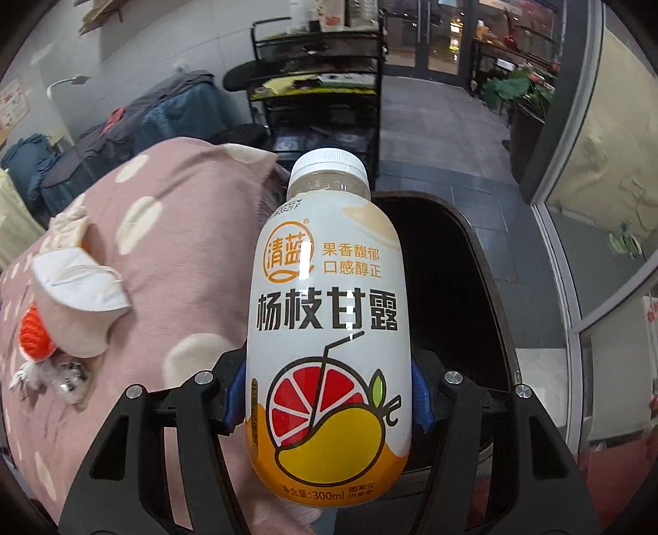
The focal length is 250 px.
Question: Is the dark bin seen at x=452, y=296 more in the foreground than the juice bottle seen at x=329, y=329?
A: Yes
B: No
Answer: B

Question: Is the point at x=171, y=324 more in the foreground than the point at x=121, y=208?
A: No
B: Yes
Answer: B

Question: Is the point at x=234, y=171 more in the foreground than the point at x=399, y=109?
A: Yes
B: No
Answer: A

Question: Is the point at x=442, y=94 more in the foreground than the point at x=170, y=350?
A: No
B: Yes
Answer: A

Question: how far away is the juice bottle seen at x=329, y=329 from the point at x=171, y=324
A: 15.3 cm
B: 30.0 cm
Answer: A

Question: does the point at x=385, y=385 sit further than 4 cm away from the lens
A: No
B: Yes
Answer: B

